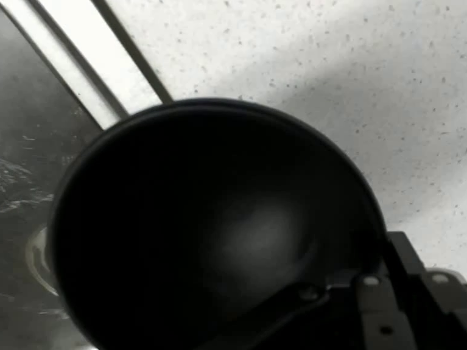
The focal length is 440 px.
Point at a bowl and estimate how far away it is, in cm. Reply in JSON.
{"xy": [192, 225], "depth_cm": 19.7}
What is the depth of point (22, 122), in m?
0.401
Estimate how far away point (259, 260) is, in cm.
20.9
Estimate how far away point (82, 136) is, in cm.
41.3
